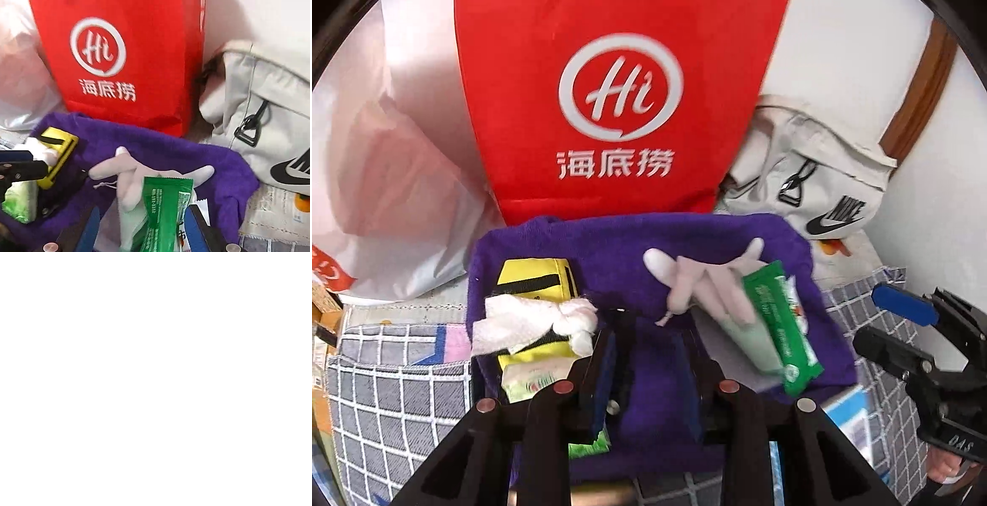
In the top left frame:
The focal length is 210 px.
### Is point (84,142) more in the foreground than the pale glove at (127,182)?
No

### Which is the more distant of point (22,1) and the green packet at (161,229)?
Point (22,1)

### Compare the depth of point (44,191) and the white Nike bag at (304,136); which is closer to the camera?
The white Nike bag at (304,136)

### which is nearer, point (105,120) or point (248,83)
Point (248,83)

